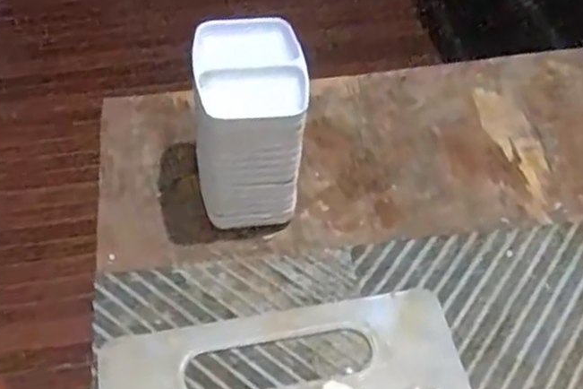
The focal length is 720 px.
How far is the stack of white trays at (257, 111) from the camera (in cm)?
57.1
